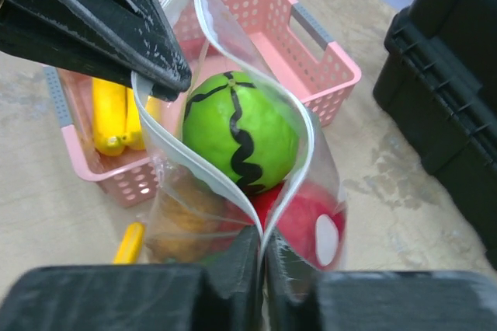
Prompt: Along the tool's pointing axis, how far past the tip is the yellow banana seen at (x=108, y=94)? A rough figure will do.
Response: roughly 23 cm

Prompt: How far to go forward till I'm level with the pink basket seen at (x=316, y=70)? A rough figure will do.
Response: roughly 30 cm

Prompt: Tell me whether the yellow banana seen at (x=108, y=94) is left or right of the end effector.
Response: left

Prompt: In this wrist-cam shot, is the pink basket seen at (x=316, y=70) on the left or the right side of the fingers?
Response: right

